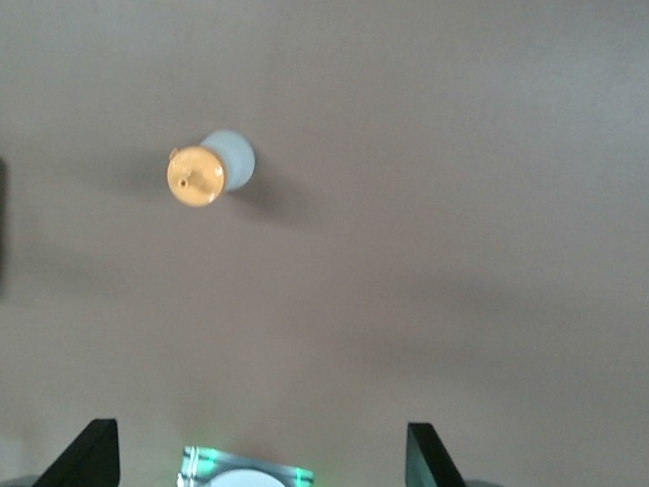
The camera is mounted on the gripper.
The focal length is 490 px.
1. how much deeper in the frame is pixel column 628, row 314 than pixel column 280, row 34
(in centimetres) No need to be exact.
9
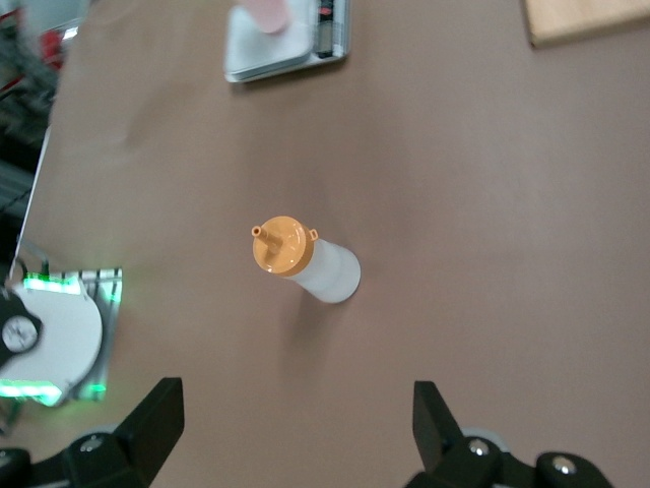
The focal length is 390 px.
2. how much deeper in the frame is pixel column 19, row 278 than pixel column 549, row 96
(in centimetres) No need to be exact.
19
